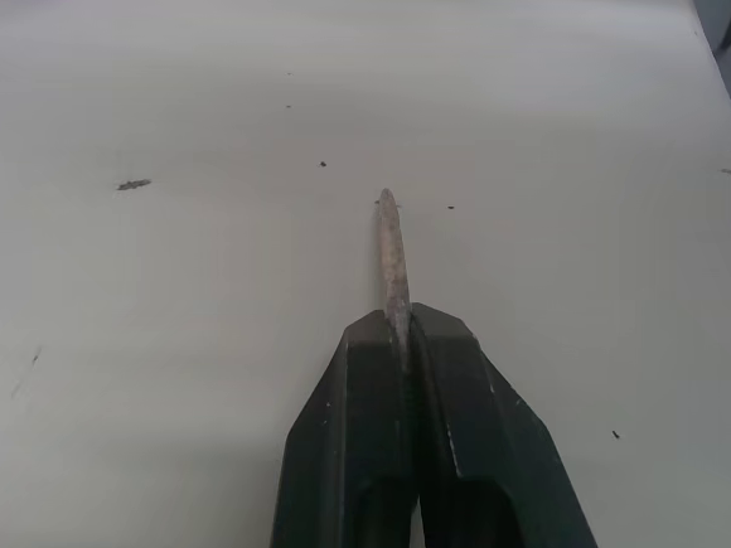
In terms of distance from the camera, does the surface at x=285, y=378 exceed the surface at x=446, y=421? (yes/no)
Yes.
If I'm looking through this camera, how far away is the surface at x=576, y=396? A rough figure will do. Say it as you would aloud.
One hundred millimetres.
How far back from the lens is the surface at x=197, y=451? A rough figure will do. Say it as you would aloud.
Eighty-seven millimetres.
Distance of the surface at x=204, y=496 from camera < 200 millimetres? (yes/no)
Yes.
